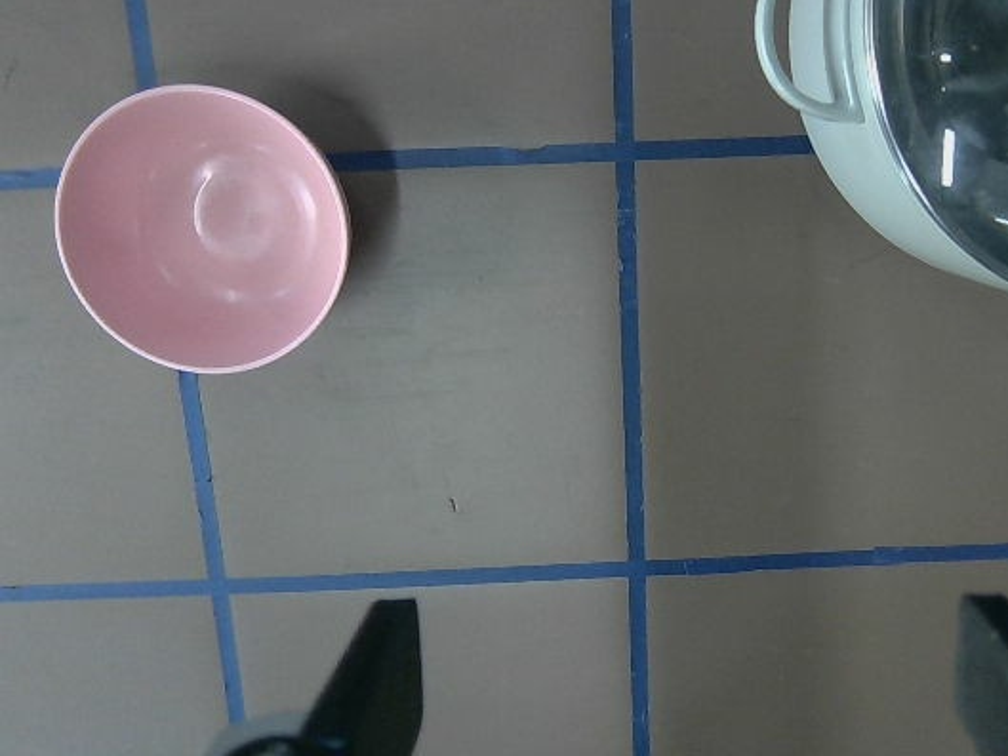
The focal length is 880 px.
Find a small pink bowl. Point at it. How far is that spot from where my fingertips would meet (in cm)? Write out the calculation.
Where the fingertips would meet: pixel (683, 618), depth ≈ 16.0 cm
Small pink bowl: pixel (201, 214), depth ≈ 45.2 cm
Ahead = object depth - fingertip depth = 45.2 - 16.0 = 29.2 cm
Right of the fingertips ≈ -22.6 cm
Down from the fingertips ≈ -10.1 cm
Distance = sqrt(ahead^2 + right^2 + down^2) = sqrt(29.2^2 + (-22.6)^2 + (-10.1)^2) = 38.3 cm
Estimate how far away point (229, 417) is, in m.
0.484
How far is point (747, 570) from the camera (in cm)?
50.9
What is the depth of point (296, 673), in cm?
51.8
